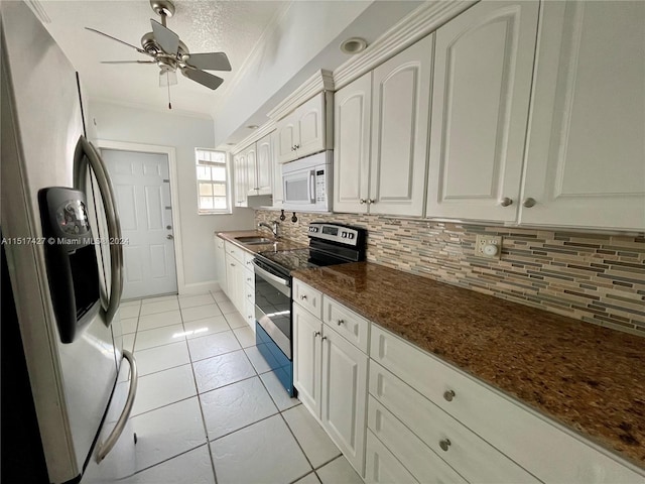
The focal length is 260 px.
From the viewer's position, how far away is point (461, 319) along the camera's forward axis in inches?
40.0

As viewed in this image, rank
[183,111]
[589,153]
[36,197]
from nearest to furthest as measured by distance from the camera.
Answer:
[36,197], [589,153], [183,111]

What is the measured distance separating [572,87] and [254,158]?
9.55ft

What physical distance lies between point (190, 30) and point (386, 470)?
300cm

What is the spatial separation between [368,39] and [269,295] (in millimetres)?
1767

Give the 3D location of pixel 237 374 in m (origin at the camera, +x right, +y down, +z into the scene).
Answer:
(-0.70, 1.09, 2.11)

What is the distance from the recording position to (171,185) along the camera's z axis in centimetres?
369

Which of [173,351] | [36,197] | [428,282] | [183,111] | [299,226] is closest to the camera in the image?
[36,197]

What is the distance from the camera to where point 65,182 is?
0.70m

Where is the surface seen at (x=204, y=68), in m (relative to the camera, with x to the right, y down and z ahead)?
(-0.85, -1.24, 1.84)

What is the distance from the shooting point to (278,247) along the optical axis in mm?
2705

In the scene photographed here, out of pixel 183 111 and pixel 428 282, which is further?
pixel 183 111

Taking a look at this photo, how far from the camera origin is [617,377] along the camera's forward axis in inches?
26.6

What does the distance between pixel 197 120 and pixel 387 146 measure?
11.3ft

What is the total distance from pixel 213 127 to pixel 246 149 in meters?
0.92

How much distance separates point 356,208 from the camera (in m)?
1.64

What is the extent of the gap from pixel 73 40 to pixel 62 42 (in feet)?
0.35

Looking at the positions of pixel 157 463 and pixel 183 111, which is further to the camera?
pixel 183 111

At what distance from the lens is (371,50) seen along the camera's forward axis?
1.39 metres

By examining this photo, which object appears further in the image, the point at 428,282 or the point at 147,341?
the point at 147,341

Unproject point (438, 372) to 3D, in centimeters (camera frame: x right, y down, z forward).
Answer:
(38, 42, 84)

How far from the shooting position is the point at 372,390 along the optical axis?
1114mm

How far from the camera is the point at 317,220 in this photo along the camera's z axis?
2637 mm
